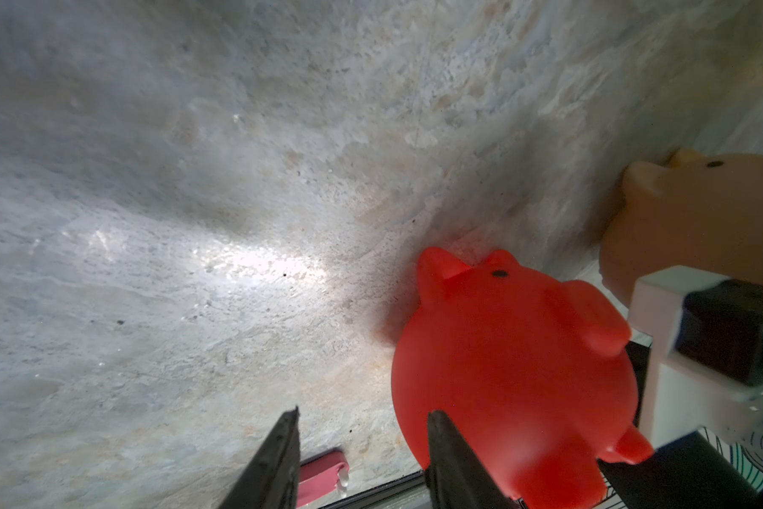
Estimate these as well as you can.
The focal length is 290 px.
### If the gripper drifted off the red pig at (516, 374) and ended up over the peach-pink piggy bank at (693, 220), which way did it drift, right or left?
Right.

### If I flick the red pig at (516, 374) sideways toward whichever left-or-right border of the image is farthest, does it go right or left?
Left.

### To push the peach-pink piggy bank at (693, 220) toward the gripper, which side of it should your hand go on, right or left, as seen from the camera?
Right.

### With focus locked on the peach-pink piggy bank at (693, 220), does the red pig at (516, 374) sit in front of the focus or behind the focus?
In front of the focus.

